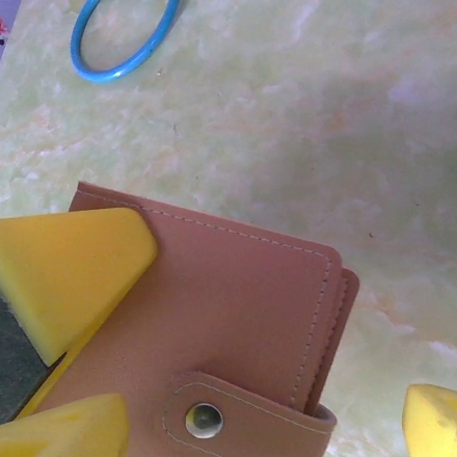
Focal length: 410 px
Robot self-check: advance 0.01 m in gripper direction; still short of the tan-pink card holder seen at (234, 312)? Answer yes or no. yes
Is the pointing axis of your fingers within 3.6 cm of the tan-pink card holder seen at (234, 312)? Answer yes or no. yes
